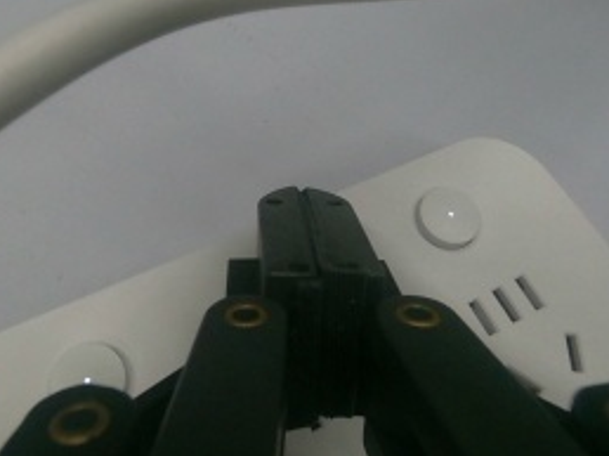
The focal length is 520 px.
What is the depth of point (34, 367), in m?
0.10
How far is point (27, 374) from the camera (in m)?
0.10
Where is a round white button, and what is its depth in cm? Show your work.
Position in the image: (449, 220)
Endpoints: (425, 195), (470, 240)
Apparent span = √((470 − 425)² + (240 − 195)²) = 64 px
Actual span ≈ 1.4 cm
Distance = focal length × actual span ÷ apparent span = 520 × 1.4 ÷ 64 = 11.4 cm
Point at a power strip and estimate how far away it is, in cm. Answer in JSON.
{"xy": [487, 242], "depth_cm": 11.8}
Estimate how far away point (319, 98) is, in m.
0.17
